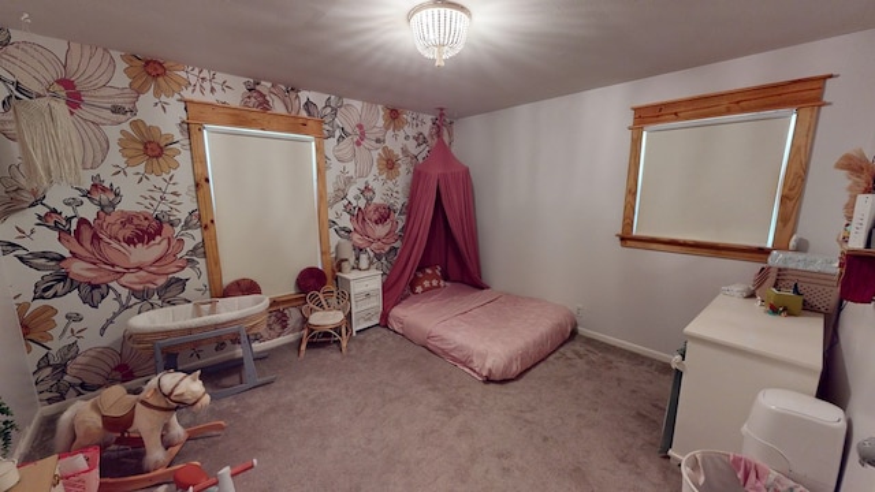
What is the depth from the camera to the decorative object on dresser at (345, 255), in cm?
339.1
